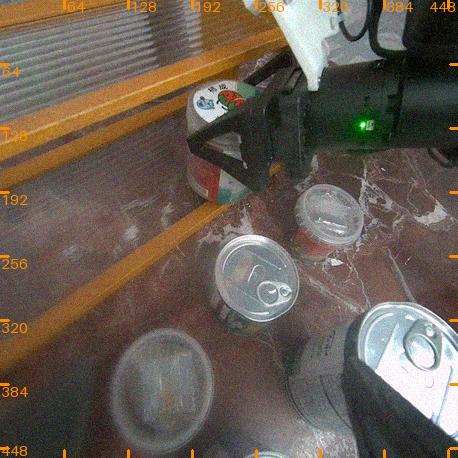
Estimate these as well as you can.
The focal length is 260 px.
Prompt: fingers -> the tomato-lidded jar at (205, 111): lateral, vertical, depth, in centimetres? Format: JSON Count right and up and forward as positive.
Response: {"right_cm": -0.8, "up_cm": 7.1, "forward_cm": 18.4}

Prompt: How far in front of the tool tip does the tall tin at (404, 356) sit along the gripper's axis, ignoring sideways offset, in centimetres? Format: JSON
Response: {"value_cm": 4.2}

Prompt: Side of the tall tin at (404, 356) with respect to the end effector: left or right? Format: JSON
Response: {"value": "right"}

